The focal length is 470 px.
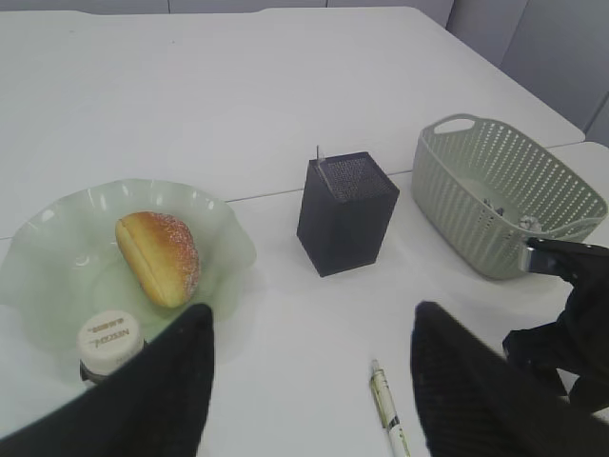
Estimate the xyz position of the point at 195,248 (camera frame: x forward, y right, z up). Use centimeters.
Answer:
(45.9, -10.8, -3.6)

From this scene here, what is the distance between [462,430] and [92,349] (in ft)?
0.69

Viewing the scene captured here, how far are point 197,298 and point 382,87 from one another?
0.57 meters

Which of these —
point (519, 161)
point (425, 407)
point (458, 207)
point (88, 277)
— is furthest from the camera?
point (519, 161)

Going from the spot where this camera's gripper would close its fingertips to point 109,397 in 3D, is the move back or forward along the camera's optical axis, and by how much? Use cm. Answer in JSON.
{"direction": "back", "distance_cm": 4.4}

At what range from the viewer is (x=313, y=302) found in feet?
1.60

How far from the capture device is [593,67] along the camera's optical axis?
101.6 centimetres

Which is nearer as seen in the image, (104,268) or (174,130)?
(104,268)

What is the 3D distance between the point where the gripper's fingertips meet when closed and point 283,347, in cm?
33.9

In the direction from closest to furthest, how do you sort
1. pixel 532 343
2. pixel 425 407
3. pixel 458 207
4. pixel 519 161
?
pixel 425 407 < pixel 532 343 < pixel 458 207 < pixel 519 161

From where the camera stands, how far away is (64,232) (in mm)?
466

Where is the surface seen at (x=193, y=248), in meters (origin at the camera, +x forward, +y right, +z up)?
(0.453, -0.108, -0.035)

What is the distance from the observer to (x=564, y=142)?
80.4cm

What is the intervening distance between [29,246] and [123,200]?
0.10 meters

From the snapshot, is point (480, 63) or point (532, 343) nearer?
point (532, 343)

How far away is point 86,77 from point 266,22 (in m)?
0.43

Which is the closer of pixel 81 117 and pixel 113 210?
pixel 113 210

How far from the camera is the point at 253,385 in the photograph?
41.3cm

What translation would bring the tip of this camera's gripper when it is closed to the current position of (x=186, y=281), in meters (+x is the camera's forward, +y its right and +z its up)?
(0.312, -0.113, -0.032)

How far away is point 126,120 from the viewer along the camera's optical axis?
26.83 inches

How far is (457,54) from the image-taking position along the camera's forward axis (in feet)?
3.37

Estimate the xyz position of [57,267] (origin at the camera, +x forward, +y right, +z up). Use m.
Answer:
(0.453, -0.238, -0.053)

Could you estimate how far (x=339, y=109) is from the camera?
78.8 cm

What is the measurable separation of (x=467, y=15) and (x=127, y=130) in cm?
109.2

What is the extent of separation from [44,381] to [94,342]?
7.73 inches

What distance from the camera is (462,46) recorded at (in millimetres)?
1063

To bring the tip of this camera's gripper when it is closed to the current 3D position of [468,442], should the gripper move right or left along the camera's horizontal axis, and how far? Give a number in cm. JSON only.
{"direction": "right", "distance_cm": 2.7}
